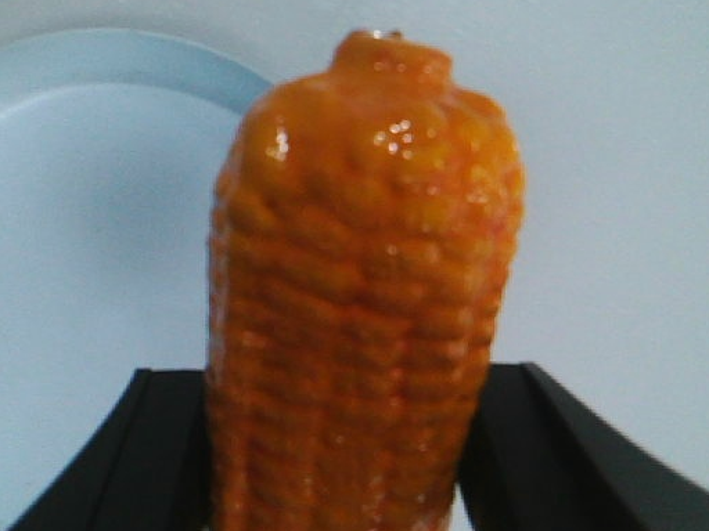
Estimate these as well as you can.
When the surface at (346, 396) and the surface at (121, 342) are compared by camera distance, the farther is the surface at (121, 342).
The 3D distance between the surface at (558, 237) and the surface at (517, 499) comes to 0.167 meters.
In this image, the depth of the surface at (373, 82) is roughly 0.088 meters.
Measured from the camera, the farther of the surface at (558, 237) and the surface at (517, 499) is the surface at (558, 237).
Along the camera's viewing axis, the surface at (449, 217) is 0.083 meters out.
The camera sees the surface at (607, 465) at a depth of 0.085 meters.
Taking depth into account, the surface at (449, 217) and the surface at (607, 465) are 0.035 meters apart.
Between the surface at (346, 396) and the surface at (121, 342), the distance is 0.157 meters.
